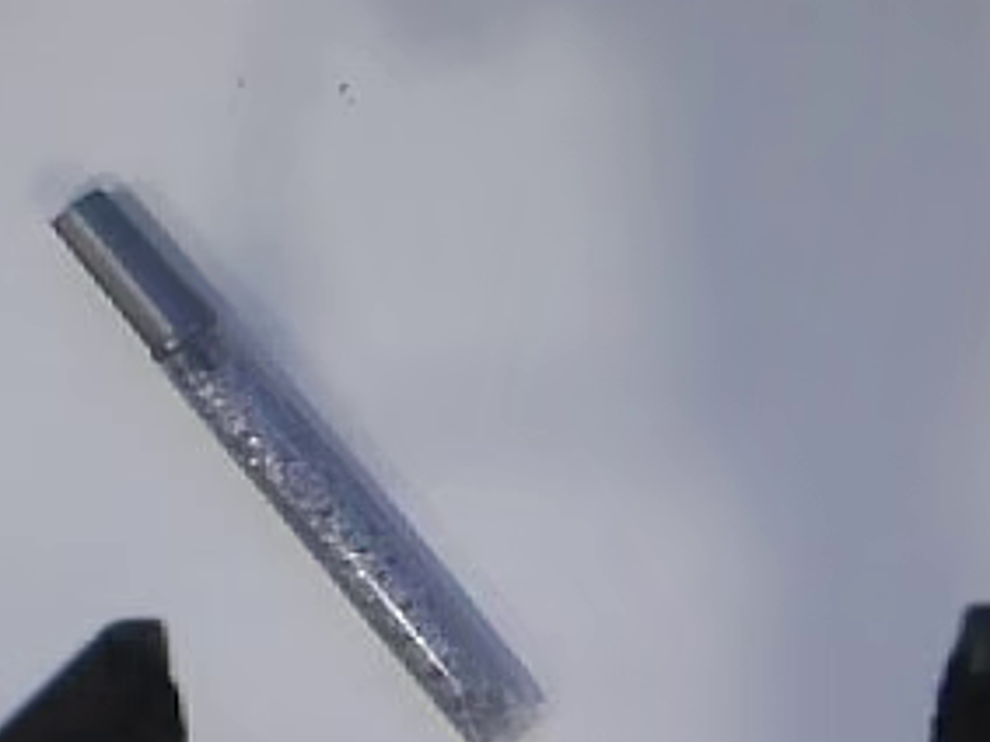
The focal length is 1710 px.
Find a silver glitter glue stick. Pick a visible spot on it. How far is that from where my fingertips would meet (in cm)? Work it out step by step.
Where the fingertips would meet: at (550, 664), depth ≈ 12.1 cm
Silver glitter glue stick: at (253, 411), depth ≈ 31.6 cm
Forward = object depth - fingertip depth = 31.6 - 12.1 = 19.5 cm
Right of the fingertips ≈ -5.7 cm
Down from the fingertips ≈ -0.6 cm
Distance = √(forward² + right² + down²) = √(19.5² + (-5.7)² + (-0.6)²) = 20.3 cm
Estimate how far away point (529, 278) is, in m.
0.33
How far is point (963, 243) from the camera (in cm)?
32.5
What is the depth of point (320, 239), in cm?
32.3
